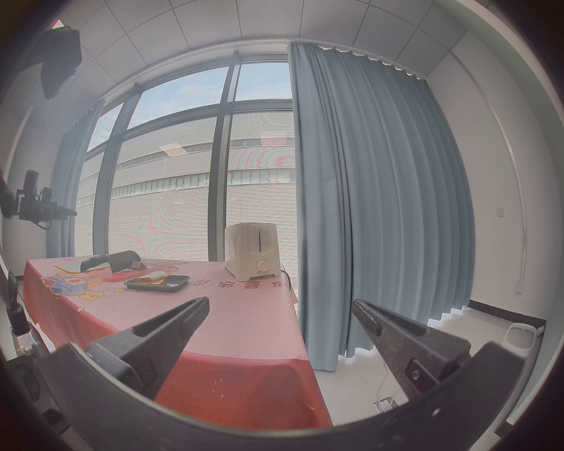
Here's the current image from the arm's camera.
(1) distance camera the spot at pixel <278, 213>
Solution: About 105.5cm.
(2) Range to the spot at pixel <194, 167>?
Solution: About 108.4cm.
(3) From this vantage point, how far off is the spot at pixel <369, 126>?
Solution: About 92.8cm.
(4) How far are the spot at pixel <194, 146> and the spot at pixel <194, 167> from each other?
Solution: About 20.9cm.
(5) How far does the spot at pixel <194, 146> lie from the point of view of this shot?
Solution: About 109.6cm.
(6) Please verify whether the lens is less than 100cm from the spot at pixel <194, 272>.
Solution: Yep.
